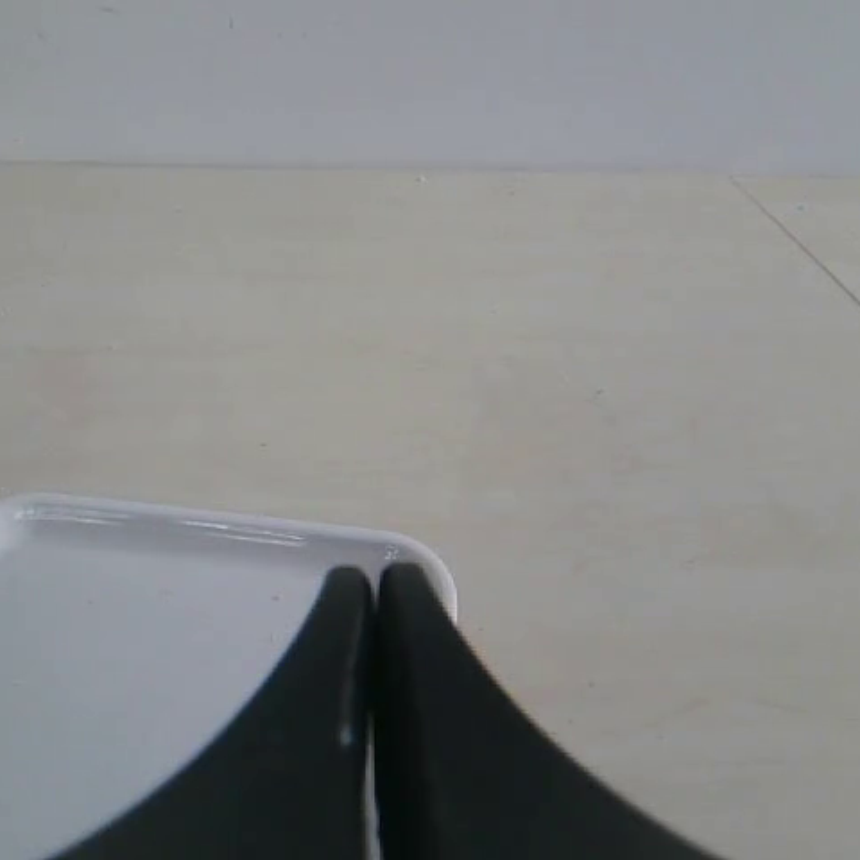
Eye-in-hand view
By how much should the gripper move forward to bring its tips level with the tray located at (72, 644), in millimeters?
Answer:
163 mm
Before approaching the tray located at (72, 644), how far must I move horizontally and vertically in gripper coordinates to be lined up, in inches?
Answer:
left by 4.2 in / down by 4.8 in
